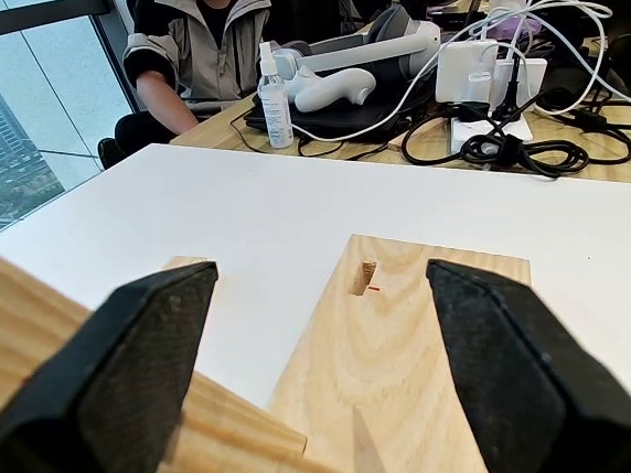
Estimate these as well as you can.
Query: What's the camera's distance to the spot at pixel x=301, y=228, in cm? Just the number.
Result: 30.1
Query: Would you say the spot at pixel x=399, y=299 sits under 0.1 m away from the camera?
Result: no
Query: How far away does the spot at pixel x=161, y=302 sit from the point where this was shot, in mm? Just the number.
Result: 69
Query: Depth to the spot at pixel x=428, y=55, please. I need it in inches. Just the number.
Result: 20.6
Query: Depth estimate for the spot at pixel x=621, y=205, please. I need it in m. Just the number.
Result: 0.266
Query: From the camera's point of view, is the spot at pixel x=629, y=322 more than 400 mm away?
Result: no
